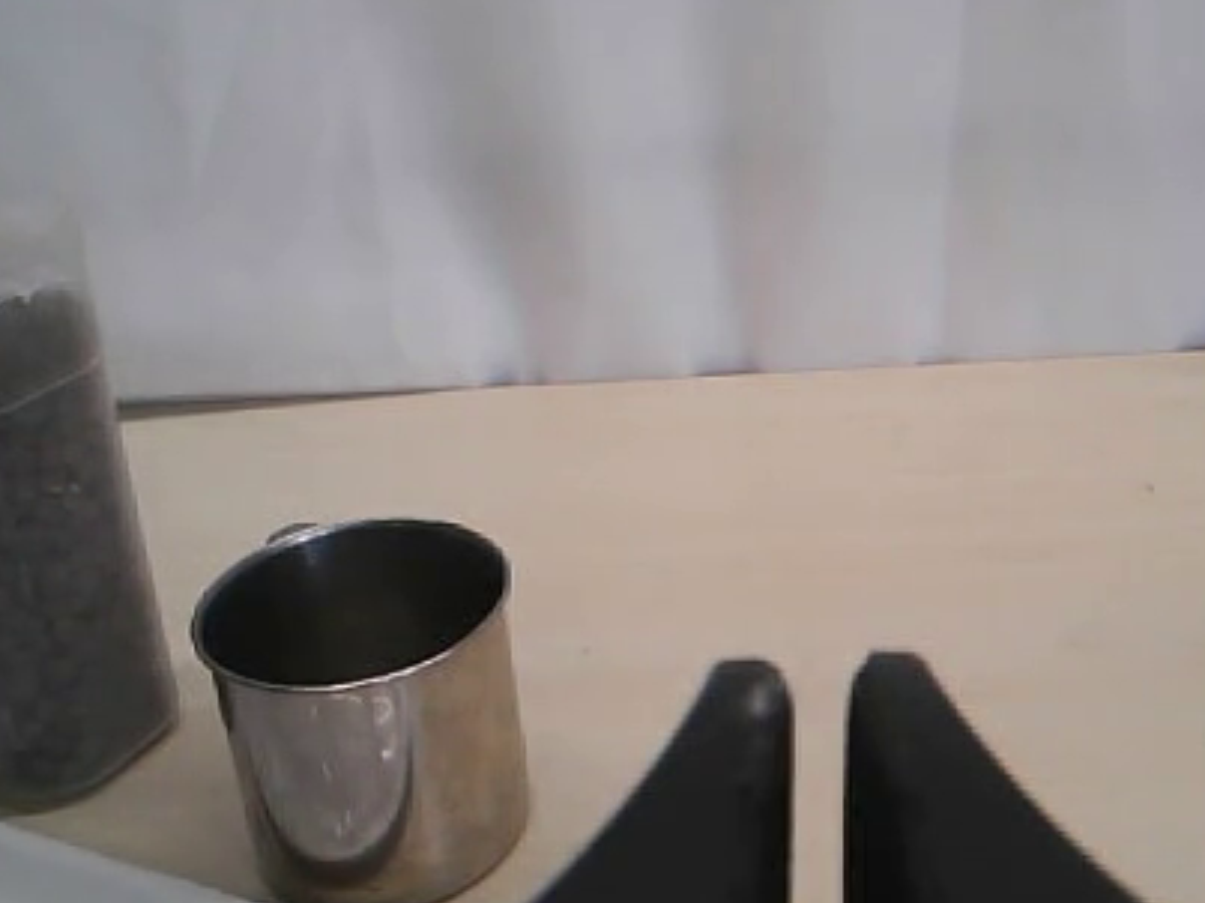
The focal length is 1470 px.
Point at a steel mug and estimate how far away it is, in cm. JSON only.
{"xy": [357, 650], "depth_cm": 44.2}
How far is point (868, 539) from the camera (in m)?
0.581
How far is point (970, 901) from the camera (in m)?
0.078
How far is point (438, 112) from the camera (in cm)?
66.2
